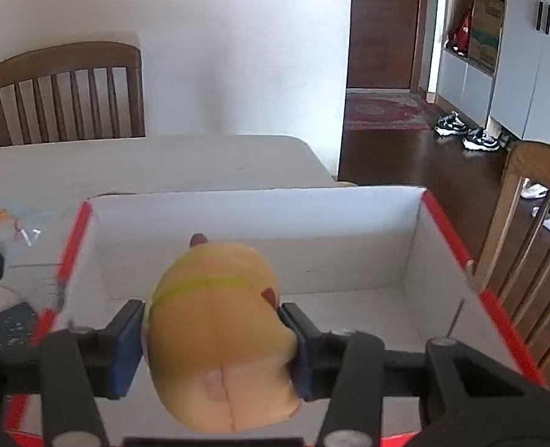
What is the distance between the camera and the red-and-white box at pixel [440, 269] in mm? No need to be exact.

334

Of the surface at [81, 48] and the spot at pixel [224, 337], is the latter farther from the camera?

No

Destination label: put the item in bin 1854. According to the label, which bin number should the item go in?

Bin 1854

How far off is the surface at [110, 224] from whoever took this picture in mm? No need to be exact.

349

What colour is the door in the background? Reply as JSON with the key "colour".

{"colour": "dark brown"}

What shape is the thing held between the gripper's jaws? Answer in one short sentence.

It is rounded and roughly egg-shaped.

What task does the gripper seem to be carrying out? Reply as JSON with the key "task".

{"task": "holding a soft-looking toy over an open box, either placing it in or lifting it out"}

